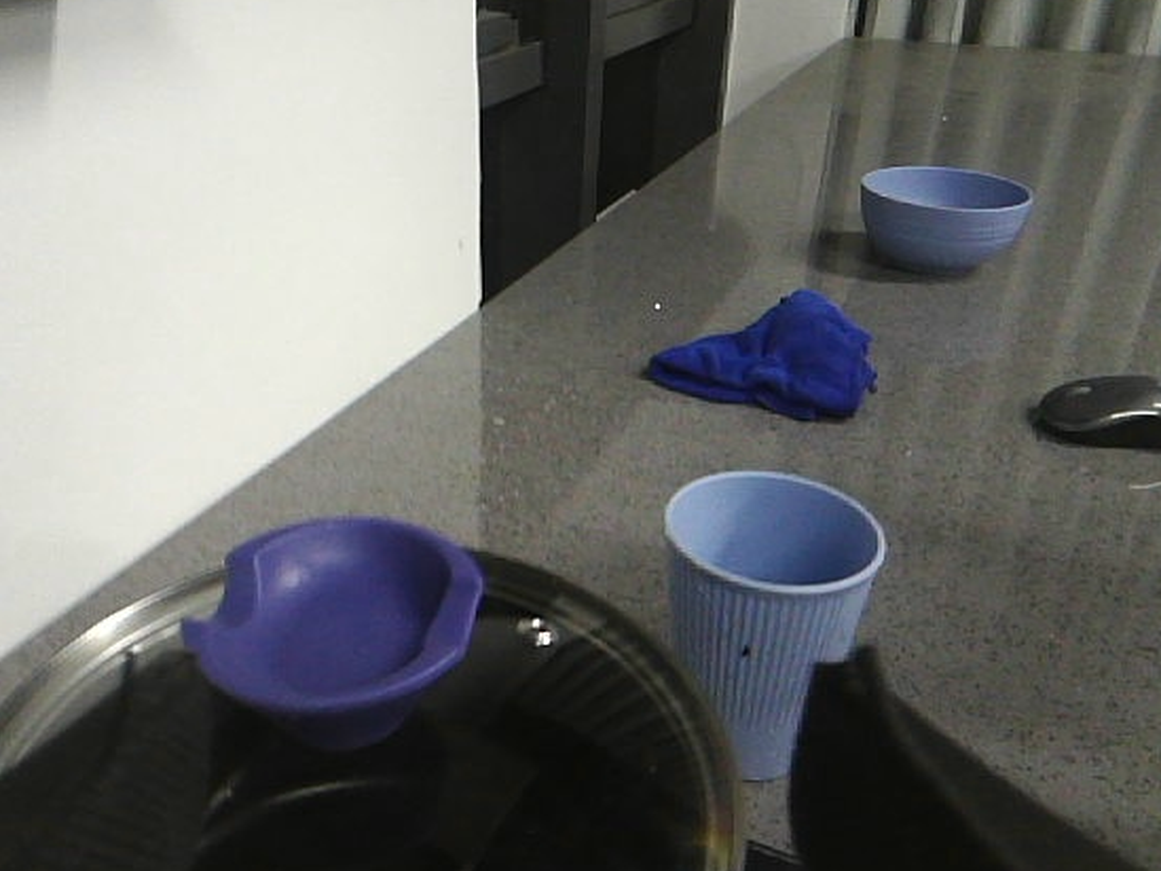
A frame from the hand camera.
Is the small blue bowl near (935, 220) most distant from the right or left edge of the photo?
left
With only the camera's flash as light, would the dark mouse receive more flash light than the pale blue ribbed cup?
no
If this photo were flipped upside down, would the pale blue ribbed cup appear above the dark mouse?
yes
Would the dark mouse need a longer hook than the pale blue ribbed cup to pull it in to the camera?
yes
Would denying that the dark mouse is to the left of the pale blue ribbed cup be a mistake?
no
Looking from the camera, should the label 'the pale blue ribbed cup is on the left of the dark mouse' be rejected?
no
